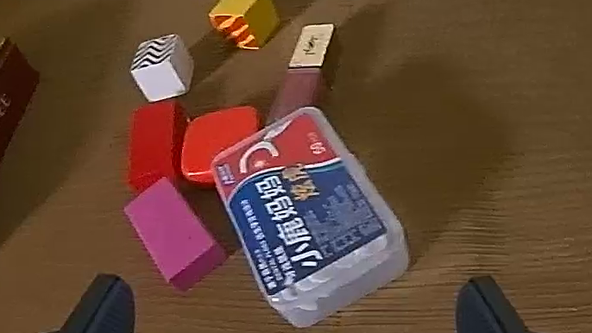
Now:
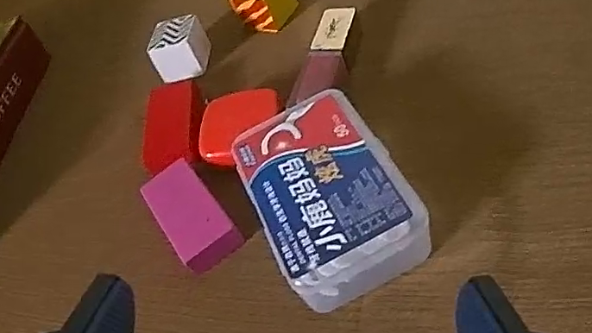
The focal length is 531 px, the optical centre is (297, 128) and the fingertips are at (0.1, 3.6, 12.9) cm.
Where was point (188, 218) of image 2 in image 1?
[171, 236]
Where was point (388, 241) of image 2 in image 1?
[366, 255]
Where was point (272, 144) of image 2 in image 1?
[250, 162]
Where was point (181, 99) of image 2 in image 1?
[164, 118]
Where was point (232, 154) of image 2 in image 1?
[212, 173]
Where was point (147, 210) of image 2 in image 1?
[131, 228]
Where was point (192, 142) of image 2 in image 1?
[175, 161]
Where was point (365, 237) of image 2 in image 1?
[340, 253]
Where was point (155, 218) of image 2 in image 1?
[140, 237]
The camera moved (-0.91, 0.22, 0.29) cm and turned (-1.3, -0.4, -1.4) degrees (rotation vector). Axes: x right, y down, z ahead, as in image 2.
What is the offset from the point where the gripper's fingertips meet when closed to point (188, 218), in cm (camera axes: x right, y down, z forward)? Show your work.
Same point in image 1: (171, 236)
Lens distortion: too large to triangulate
Depth by eye ~ 25.4 cm
Right of the camera = (x - centre x) * depth / focal length = (188 - 297) * 25.4 / 531 = -5.2 cm
Down from the camera = (y - centre y) * depth / focal length = (218 - 128) * 25.4 / 531 = 4.3 cm
Offset = (right, down, depth) - fingertips = (-5.2, 4.3, 25.4) - (0.1, 3.6, 12.9) = (-5.3, 0.7, 12.5) cm
If I closed now, would that point be between the fingertips? no
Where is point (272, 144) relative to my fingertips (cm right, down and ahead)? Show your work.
Same point in image 1: (250, 162)
Lens distortion: small
Without the rotation = (250, 162) rotated by (1.3, 0.4, 1.4) degrees = (253, 149)
Shift in x = 253 - 272 = -19 px
Pixels from centre = 253 - 297 = -44 px
Depth = (focal length * move right - pixels from centre * move ahead) / shift = (531 * (-0.91) - (-44) * 0.29) / (-19) = (-483.21 - (-12.76)) / (-19) = -470.45 / (-19) = 24.8 cm
Right of the camera = (x - centre x) * depth / focal length = (272 - 297) * 24.8 / 531 = -1.2 cm
Down from the camera = (y - centre y) * depth / focal length = (144 - 128) * 24.8 / 531 = 0.7 cm
Offset = (right, down, depth) - fingertips = (-1.2, 0.7, 24.8) - (0.1, 3.6, 12.9) = (-1.3, -2.9, 11.9) cm
If I closed now, would that point be between the fingertips? no
